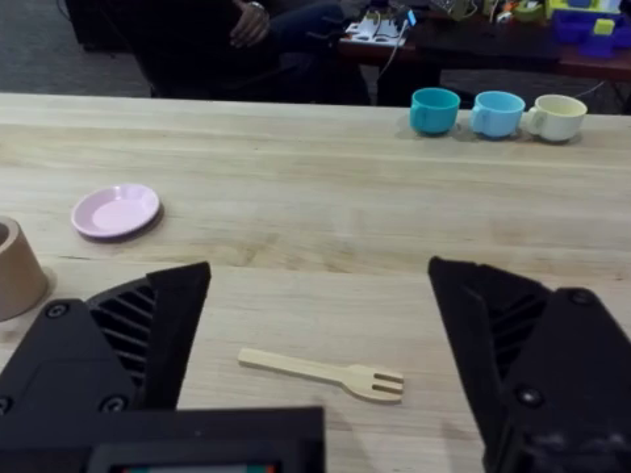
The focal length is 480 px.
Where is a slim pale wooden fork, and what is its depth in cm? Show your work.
Pixel: (321, 372)
Edges: (239, 363), (402, 388)
Size in pixels = √((402 − 239)² + (388 − 363)²) = 165 px
True size ≈ 11.2 cm
Distance = focal length × true size ÷ size in pixels = 480 × 11.2 ÷ 165 = 32.6 cm
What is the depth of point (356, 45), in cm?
113.8
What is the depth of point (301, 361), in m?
0.33
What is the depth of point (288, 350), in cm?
34.4
